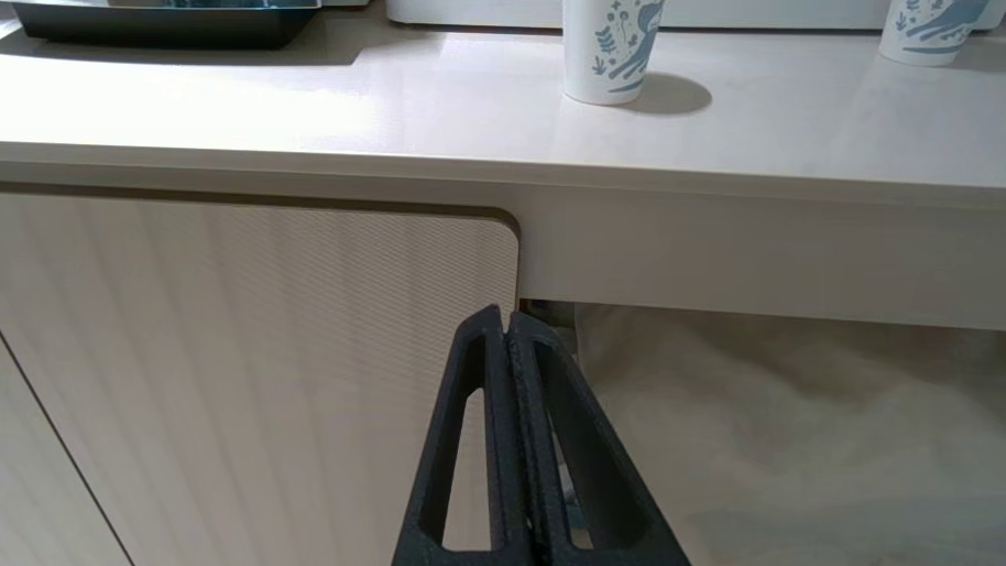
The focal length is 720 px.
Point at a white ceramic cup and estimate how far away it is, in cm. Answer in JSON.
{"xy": [601, 49], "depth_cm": 45.3}
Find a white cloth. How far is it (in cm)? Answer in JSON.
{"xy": [895, 467], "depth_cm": 69.8}
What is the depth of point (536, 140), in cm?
44.5
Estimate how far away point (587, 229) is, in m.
0.452
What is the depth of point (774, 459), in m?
0.718
